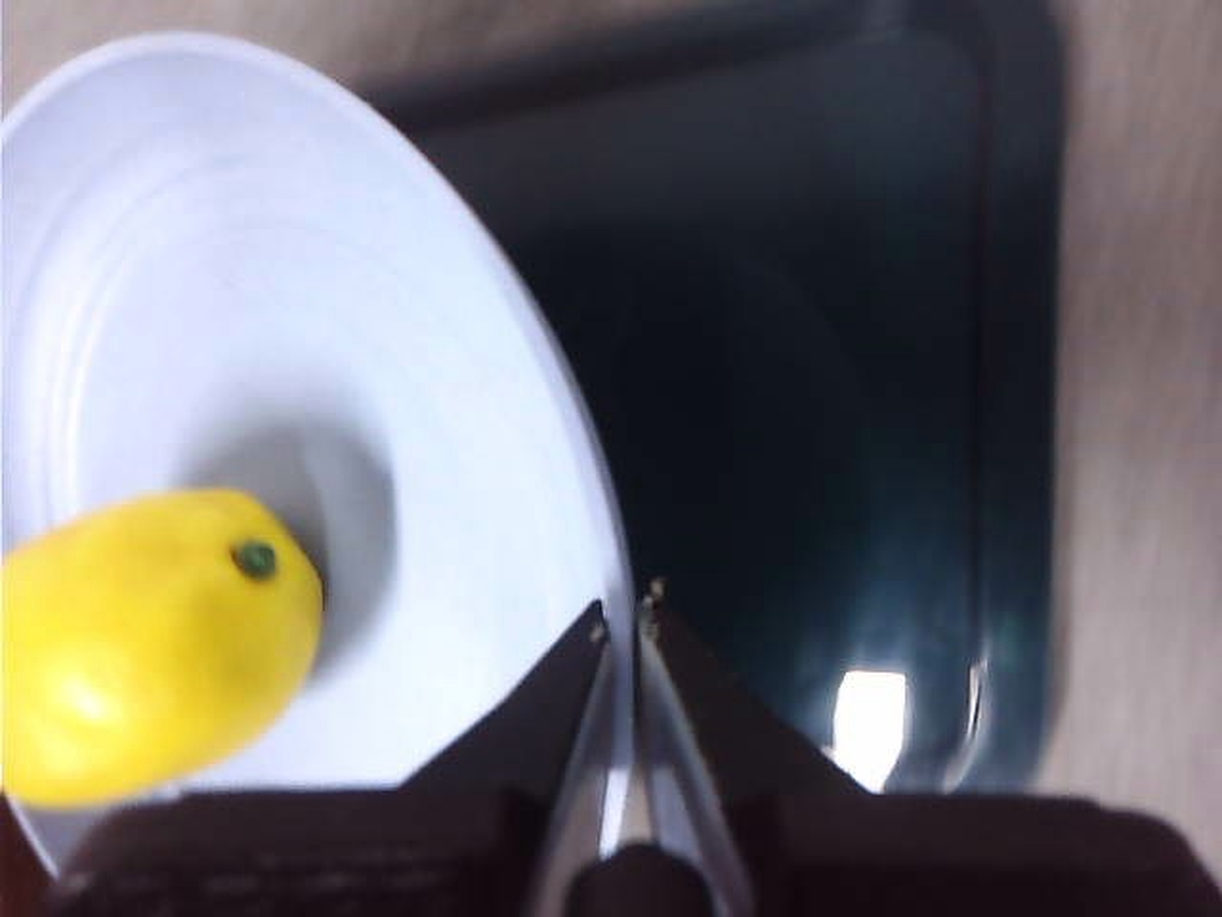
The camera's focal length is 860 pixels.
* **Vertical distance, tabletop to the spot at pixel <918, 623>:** 0.0 cm
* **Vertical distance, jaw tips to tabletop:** 7.0 cm
